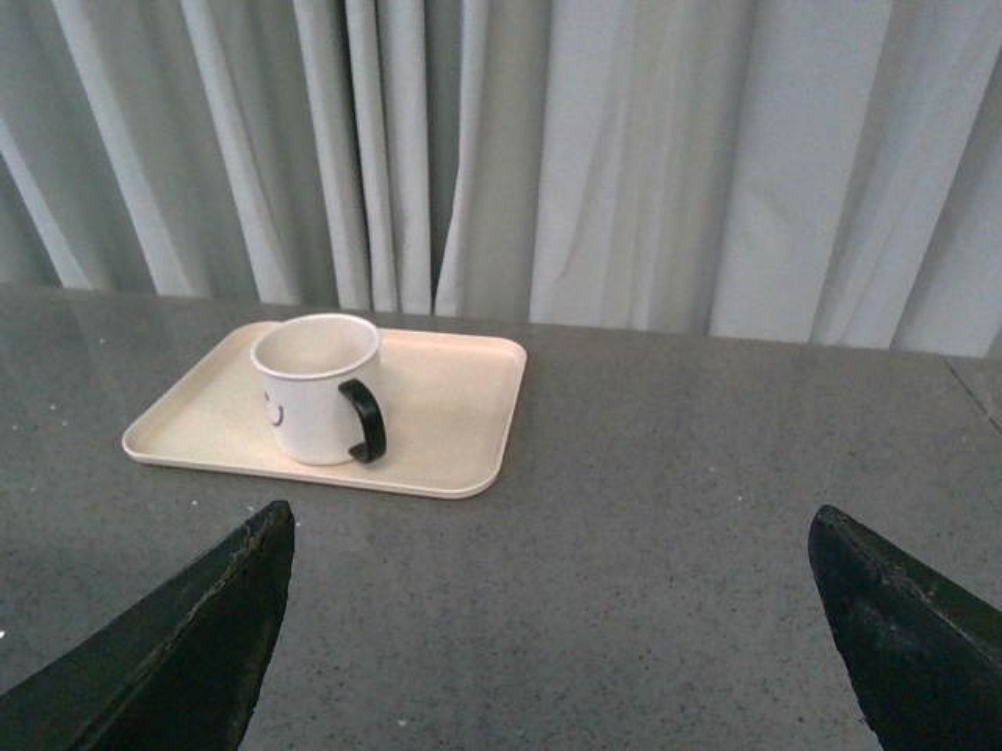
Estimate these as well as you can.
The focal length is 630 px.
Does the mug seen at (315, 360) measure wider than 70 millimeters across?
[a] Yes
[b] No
[a]
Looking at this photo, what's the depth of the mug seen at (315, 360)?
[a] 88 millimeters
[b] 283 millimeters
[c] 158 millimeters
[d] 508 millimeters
[d]
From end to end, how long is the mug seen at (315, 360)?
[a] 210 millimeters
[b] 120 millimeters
[b]
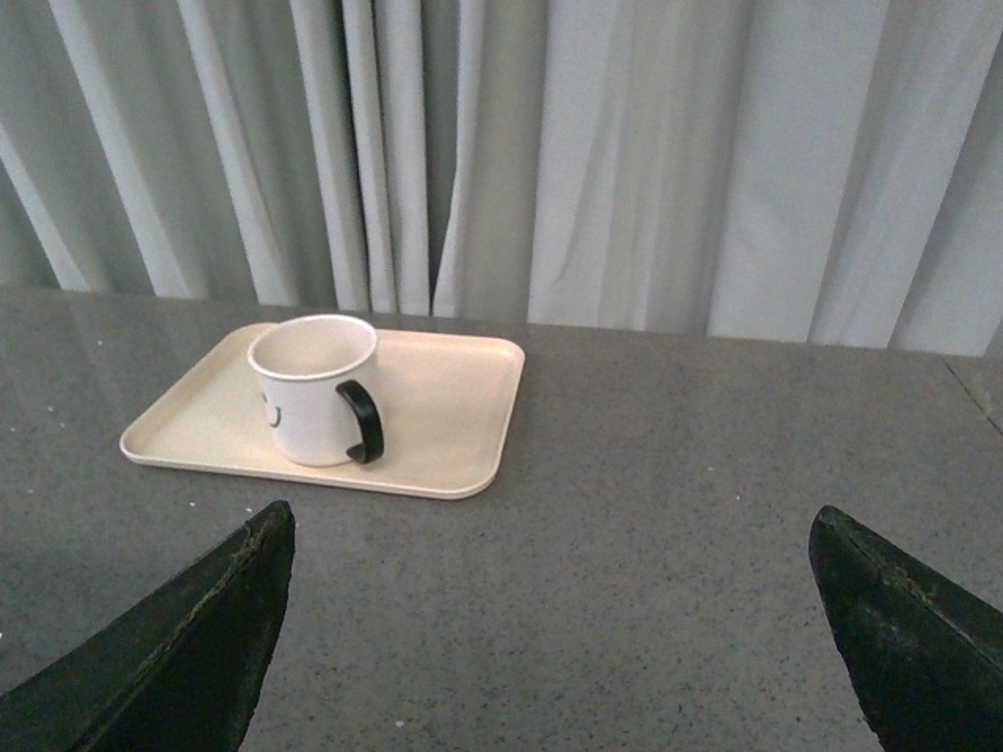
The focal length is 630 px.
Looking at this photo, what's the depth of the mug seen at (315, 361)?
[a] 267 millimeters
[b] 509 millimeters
[b]
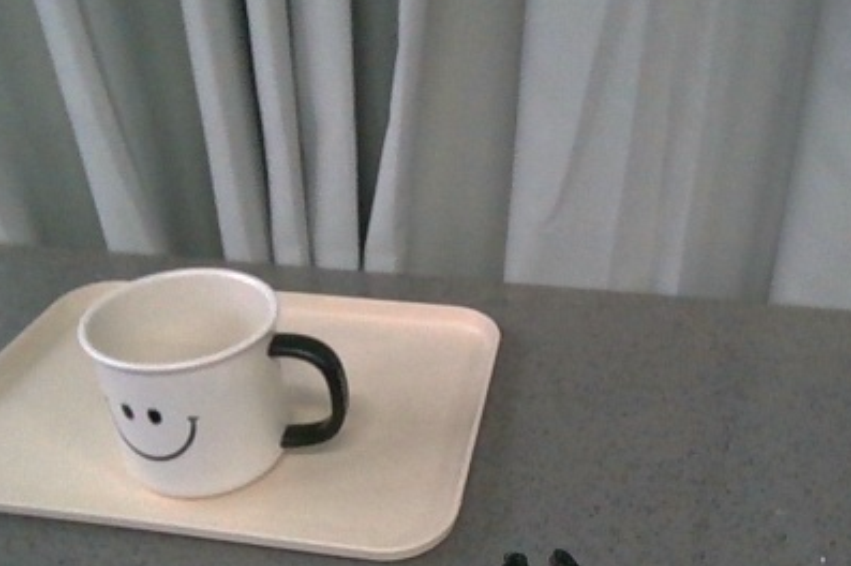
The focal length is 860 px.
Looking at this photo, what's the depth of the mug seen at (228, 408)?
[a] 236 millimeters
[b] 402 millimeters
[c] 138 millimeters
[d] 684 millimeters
[b]
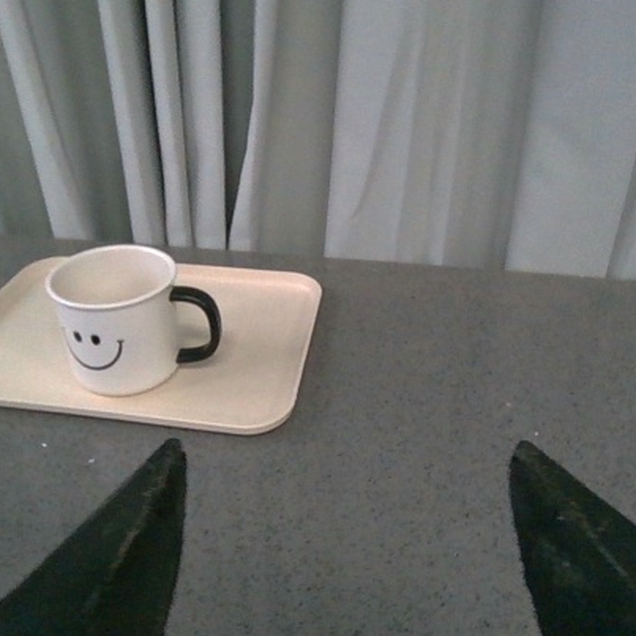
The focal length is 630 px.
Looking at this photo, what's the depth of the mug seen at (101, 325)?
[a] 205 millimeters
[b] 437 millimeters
[b]
